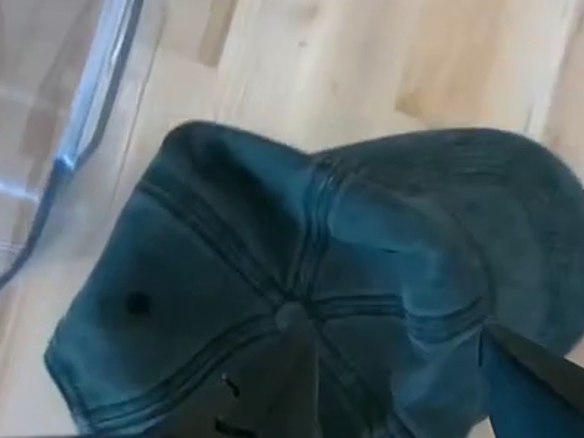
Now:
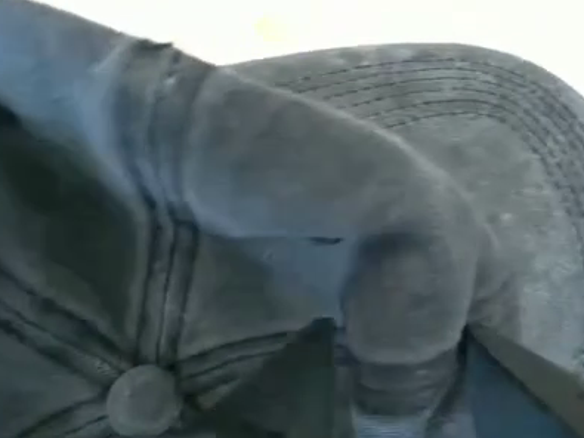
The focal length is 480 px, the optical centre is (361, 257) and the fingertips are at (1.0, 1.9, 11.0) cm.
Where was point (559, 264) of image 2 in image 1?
[530, 278]
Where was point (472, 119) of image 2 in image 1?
[485, 185]
